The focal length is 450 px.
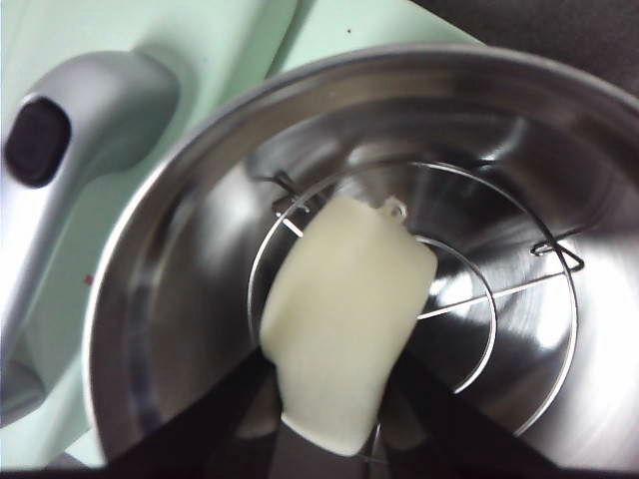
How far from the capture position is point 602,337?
0.154m

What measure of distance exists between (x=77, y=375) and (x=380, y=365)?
138 mm

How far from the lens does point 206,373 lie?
14.6 cm

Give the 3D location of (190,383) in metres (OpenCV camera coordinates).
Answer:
(-0.043, 0.045, 0.140)

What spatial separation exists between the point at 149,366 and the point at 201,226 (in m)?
0.045

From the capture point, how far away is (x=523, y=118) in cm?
12.4

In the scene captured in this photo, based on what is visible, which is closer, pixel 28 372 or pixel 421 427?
pixel 421 427

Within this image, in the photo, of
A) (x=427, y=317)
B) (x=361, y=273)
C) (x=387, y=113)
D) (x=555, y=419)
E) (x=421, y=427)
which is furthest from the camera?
(x=427, y=317)

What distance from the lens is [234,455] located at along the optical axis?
0.257 feet

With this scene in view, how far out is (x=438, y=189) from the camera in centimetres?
15.8

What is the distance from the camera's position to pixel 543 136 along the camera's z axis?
12.7cm

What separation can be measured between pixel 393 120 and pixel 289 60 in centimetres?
4.8

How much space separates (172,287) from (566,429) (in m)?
0.140

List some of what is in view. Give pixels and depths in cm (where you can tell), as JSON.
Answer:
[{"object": "plain cream bun", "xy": [343, 319], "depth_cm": 10.5}, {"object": "wire rack", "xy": [493, 296]}]

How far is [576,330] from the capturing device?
0.533ft

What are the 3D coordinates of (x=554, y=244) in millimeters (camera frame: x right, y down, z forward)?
(79, 2, 158)

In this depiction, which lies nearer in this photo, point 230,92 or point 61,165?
point 61,165

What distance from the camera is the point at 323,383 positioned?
104 mm
